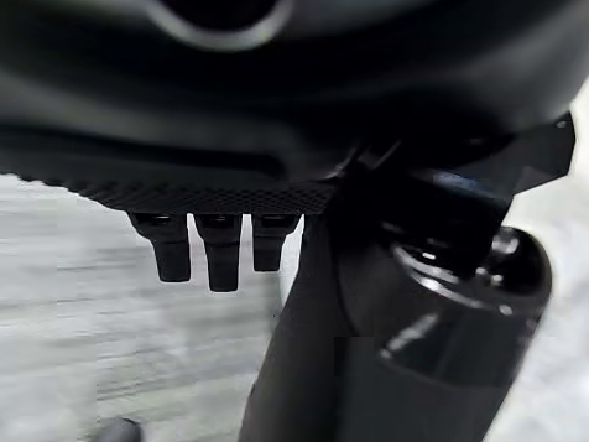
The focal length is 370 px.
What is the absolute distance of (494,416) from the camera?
65mm

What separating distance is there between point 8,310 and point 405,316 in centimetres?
72.3

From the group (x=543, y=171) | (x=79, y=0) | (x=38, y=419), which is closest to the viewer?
(x=79, y=0)

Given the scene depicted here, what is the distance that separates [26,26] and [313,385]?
68 mm

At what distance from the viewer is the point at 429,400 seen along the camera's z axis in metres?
0.059

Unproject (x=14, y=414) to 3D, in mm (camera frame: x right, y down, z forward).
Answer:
(-414, 284, 509)

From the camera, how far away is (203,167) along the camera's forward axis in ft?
0.210

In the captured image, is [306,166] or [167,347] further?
[167,347]

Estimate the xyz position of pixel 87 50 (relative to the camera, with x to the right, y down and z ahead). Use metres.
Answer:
(-0.026, -0.021, 0.047)

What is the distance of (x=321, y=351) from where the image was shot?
6.6 cm

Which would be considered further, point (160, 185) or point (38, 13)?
point (160, 185)

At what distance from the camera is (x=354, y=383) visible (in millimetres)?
63

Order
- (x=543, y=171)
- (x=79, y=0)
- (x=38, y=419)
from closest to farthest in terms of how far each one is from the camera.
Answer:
(x=79, y=0) → (x=543, y=171) → (x=38, y=419)

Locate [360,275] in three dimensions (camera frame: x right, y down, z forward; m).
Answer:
(0.011, 0.009, 0.061)

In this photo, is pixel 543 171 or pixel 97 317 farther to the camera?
pixel 97 317

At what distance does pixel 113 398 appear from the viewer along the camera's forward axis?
0.551 meters

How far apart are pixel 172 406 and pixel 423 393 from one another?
0.608m

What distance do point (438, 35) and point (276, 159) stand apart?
0.028 m

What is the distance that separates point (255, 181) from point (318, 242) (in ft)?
0.052

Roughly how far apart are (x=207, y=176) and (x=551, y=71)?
56 millimetres

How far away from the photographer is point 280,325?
8.0cm

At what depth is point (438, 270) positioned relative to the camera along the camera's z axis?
59 millimetres

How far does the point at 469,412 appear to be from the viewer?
60mm
